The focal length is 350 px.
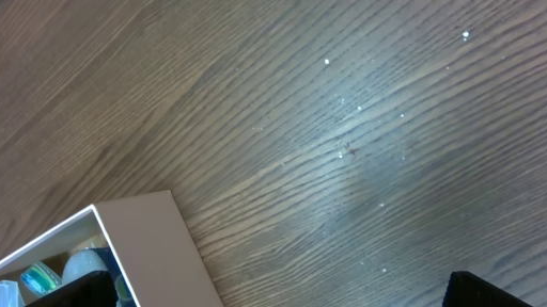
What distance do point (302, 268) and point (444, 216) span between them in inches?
5.33

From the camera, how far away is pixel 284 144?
333mm

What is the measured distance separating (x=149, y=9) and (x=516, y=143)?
1.235 ft

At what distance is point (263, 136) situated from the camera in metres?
0.340

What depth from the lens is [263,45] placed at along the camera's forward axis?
13.37 inches

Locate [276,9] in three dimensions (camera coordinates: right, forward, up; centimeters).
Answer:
(0.3, 33.5, 13.8)

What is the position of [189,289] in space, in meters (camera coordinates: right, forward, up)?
(-0.079, 0.321, -0.128)

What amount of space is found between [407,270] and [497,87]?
0.553ft

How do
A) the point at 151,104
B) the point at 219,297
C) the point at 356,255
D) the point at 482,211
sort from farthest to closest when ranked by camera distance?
the point at 151,104 → the point at 219,297 → the point at 356,255 → the point at 482,211

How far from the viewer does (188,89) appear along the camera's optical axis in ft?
1.200

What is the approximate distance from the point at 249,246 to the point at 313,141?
0.406 feet

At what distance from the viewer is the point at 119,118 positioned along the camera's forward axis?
0.394 metres

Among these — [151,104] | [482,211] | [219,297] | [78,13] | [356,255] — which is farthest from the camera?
[78,13]

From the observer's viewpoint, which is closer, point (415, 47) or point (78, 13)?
point (415, 47)

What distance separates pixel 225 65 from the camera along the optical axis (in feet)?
1.155

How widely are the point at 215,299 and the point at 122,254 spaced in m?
0.117

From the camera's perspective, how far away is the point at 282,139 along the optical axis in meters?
0.334

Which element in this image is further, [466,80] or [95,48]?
[95,48]

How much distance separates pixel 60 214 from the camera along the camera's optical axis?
42.4 cm

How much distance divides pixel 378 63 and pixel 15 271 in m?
0.430

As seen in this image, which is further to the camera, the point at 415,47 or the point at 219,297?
the point at 219,297

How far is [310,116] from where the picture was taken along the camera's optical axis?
32.5 cm

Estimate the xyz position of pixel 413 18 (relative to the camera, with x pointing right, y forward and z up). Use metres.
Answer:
(0.120, 0.297, 0.115)
